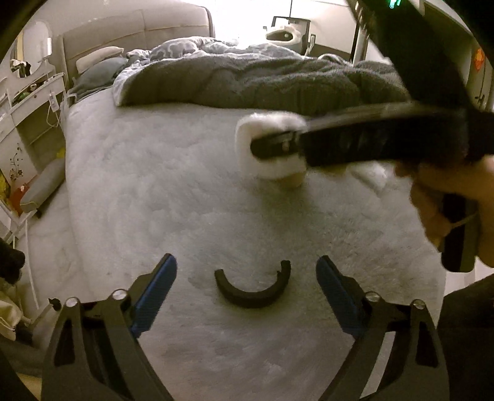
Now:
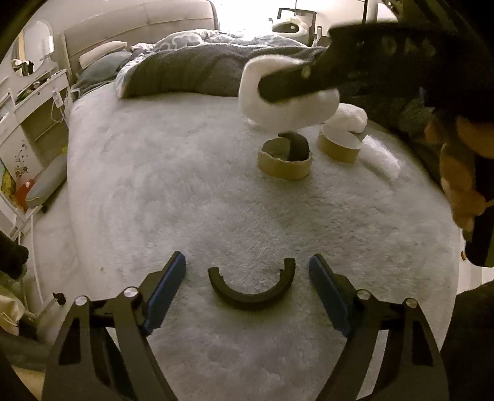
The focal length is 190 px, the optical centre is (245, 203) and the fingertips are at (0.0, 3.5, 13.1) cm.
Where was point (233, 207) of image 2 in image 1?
[234, 216]
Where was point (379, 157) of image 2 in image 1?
[367, 168]
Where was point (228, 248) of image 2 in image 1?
[231, 252]
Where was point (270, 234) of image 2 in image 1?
[268, 240]
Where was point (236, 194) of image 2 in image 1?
[236, 204]
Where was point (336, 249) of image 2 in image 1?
[327, 252]
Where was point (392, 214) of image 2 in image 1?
[379, 220]
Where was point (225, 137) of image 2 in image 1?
[224, 149]
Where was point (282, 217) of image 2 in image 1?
[278, 224]
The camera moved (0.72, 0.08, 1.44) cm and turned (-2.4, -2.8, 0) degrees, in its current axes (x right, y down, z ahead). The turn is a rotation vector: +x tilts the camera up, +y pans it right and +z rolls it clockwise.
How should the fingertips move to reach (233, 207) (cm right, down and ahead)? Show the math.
Match in image 1: (234, 216)
Lens distortion: small
Corrected for the turn = (234, 216) rotated by (2.4, 2.8, 0) degrees = (243, 208)
Shift in x = 243 - 233 = 10 px
Pixels from centre = 243 - 245 = -2 px
Depth = (focal length × move right - pixels from centre × move ahead) / shift = (190 × 0.72 - (-2) × 1.44) / 10 = (136.8 - (-2.88)) / 10 = 139.68 / 10 = 14.0 cm
Right of the camera = (x - centre x) × depth / focal length = (233 - 245) × 14.0 / 190 = -0.9 cm
Down from the camera = (y - centre y) × depth / focal length = (207 - 203) × 14.0 / 190 = 0.3 cm
Offset = (right, down, depth) - fingertips = (-0.9, 0.3, 14.0) - (0.0, 3.5, 13.1) = (-0.9, -3.2, 0.9) cm
Between the fingers? no
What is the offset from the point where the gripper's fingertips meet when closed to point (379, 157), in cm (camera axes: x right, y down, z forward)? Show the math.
Match in image 1: (367, 168)
Lens distortion: too large to triangulate
Depth ≈ 17.1 cm
Right of the camera ≈ 15.2 cm
Down from the camera ≈ -5.2 cm
Offset = (right, down, depth) - fingertips = (15.2, -5.2, 17.1) - (0.0, 3.5, 13.1) = (15.2, -8.7, 4.0) cm
Between the fingers? no
